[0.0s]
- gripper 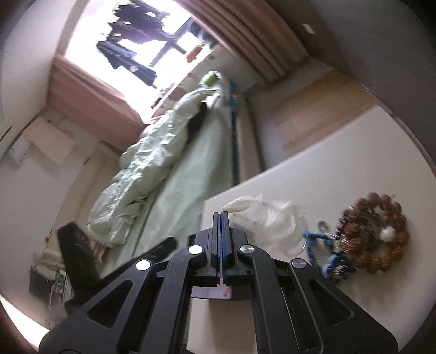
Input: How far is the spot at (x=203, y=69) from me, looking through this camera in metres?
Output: 1.41 metres, roughly.
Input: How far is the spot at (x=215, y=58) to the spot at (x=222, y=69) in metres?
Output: Looks like 0.13 metres.
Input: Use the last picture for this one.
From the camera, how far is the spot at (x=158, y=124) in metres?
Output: Roughly 1.26 metres.
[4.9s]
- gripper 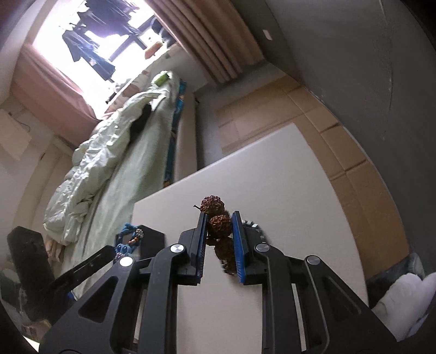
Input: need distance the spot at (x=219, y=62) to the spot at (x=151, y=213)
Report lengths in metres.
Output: roughly 1.42 metres
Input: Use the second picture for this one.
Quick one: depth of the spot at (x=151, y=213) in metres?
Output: Somewhere near 0.36 metres.
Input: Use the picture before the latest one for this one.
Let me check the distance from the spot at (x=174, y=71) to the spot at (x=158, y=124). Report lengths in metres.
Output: Close to 1.44 metres.
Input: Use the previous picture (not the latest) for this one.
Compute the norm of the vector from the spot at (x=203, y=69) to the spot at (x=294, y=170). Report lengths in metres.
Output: That's roughly 1.56 metres.
